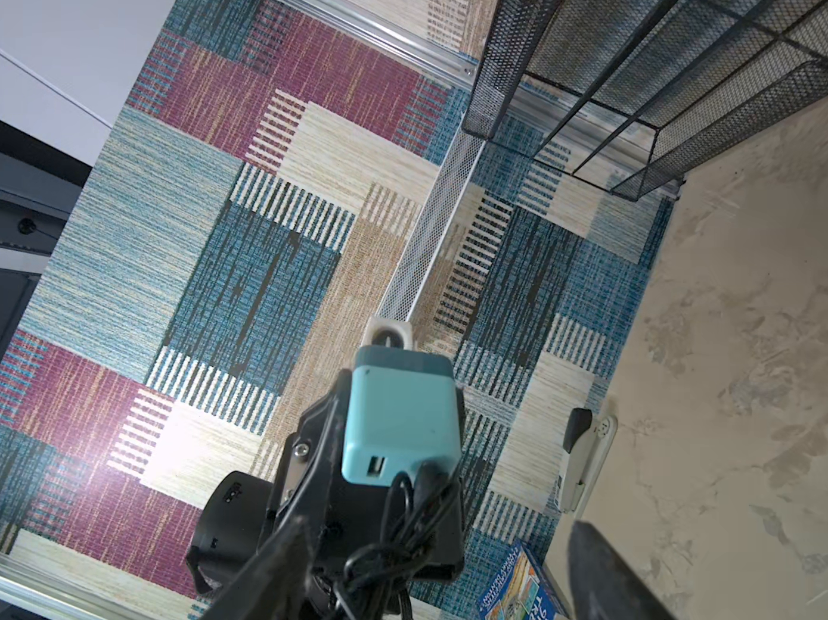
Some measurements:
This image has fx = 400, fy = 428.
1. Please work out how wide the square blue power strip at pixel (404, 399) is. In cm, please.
Somewhere near 4 cm.
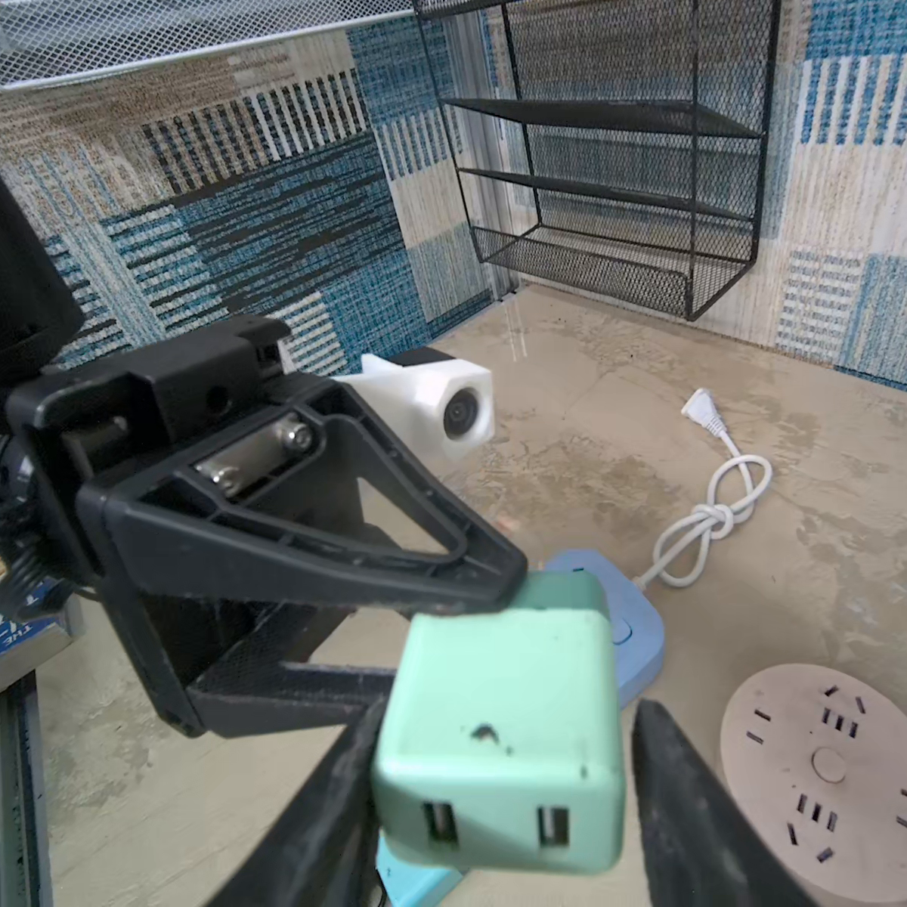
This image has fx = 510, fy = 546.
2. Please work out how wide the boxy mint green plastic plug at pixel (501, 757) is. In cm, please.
Somewhere near 4 cm.
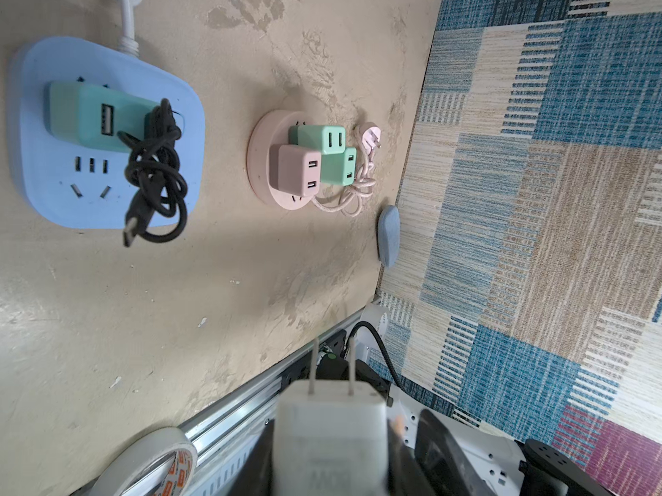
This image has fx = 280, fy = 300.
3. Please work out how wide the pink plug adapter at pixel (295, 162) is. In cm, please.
Somewhere near 5 cm.
